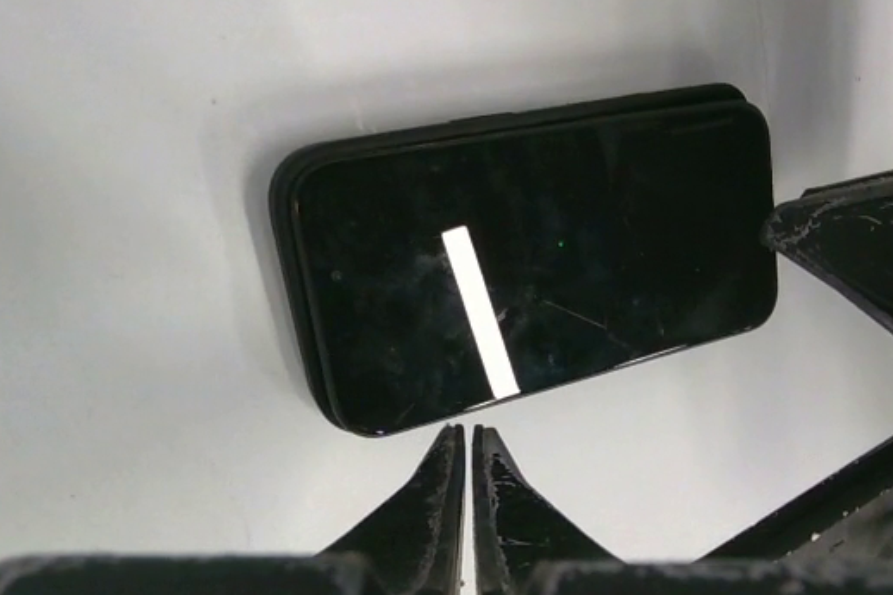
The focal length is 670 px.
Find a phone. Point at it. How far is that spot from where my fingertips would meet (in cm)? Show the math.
Where the fingertips would meet: pixel (462, 434), depth ≈ 14.9 cm
Phone: pixel (476, 263), depth ≈ 18.1 cm
Ahead = object depth - fingertip depth = 18.1 - 14.9 = 3.2 cm
Right of the fingertips ≈ 0.3 cm
Down from the fingertips ≈ -4.2 cm
Straight-line distance = √(ahead² + right² + down²) = √(3.2² + 0.3² + (-4.2)²) = 5.3 cm
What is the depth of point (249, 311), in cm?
16.8
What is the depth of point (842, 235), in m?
0.19
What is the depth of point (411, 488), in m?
0.10
